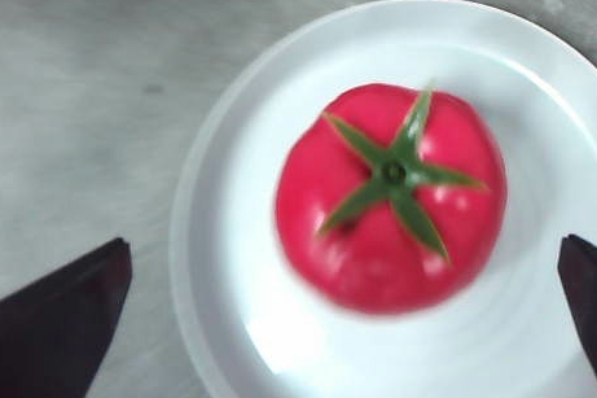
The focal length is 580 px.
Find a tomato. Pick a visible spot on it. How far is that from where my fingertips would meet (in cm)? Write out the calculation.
Where the fingertips would meet: pixel (349, 255), depth ≈ 12.3 cm
Tomato: pixel (393, 187), depth ≈ 17.8 cm
Ahead = object depth - fingertip depth = 17.8 - 12.3 = 5.5 cm
Right of the fingertips ≈ 1.4 cm
Down from the fingertips ≈ -0.8 cm
Total distance = √(ahead² + right² + down²) = √(5.5² + 1.4² + (-0.8)²) = 5.7 cm
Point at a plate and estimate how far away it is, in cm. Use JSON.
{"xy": [491, 357], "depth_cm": 21.6}
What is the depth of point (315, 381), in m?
0.226
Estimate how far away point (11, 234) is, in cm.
28.1
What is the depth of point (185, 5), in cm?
29.5
